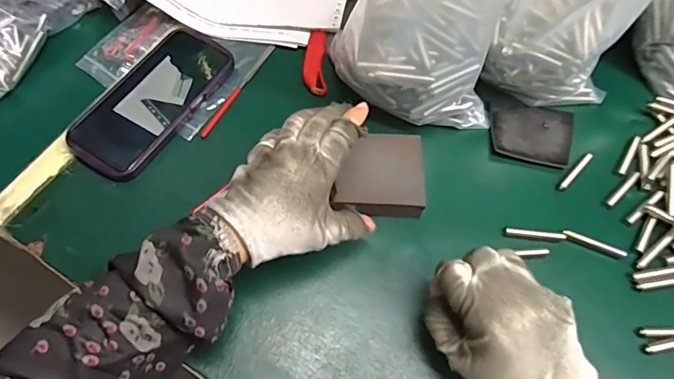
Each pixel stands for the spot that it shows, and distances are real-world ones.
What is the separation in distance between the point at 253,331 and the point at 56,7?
40.0 cm

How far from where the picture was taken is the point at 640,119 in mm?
490

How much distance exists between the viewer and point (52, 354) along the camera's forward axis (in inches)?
10.70

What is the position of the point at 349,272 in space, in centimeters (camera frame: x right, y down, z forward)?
(0.9, 6.6, 38.8)

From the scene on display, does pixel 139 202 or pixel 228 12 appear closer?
pixel 139 202

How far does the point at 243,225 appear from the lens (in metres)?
0.30

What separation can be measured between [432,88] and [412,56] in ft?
0.10

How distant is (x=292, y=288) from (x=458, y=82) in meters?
0.22

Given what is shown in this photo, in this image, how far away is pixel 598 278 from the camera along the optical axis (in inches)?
15.76

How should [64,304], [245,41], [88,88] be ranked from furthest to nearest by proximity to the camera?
1. [88,88]
2. [245,41]
3. [64,304]

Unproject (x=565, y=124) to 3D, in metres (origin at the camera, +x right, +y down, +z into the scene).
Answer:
(0.217, -0.063, 0.467)

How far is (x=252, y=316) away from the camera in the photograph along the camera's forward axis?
1.194ft

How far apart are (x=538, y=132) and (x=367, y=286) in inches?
8.88

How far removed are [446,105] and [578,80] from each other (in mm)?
132

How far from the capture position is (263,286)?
0.37 meters

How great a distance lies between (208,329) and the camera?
30.8cm

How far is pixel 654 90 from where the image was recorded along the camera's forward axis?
1.614ft

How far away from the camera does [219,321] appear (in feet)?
1.02

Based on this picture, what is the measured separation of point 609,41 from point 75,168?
1.566 ft

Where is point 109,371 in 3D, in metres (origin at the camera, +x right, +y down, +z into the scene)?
(-0.139, 0.111, 0.285)

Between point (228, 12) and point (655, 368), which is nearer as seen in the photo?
point (655, 368)

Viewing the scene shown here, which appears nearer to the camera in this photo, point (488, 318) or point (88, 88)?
point (488, 318)

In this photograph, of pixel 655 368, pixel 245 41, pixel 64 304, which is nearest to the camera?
pixel 64 304
